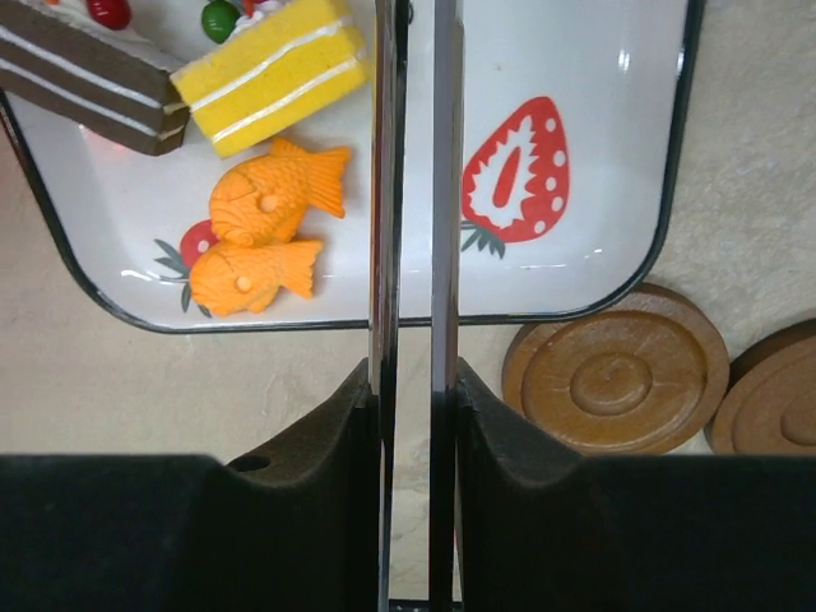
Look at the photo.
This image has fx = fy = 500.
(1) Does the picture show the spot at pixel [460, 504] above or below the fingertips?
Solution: The spot at pixel [460, 504] appears below the fingertips in the picture.
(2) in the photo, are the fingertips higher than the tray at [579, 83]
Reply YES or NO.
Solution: NO.
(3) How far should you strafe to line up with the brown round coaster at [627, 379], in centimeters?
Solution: 10.9 cm to the right or so.
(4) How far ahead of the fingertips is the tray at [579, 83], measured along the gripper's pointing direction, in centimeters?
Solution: 10.6 cm or so.
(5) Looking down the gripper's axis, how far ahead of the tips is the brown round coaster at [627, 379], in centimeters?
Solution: Around 5.1 cm to go.
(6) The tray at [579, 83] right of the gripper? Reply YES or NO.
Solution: YES
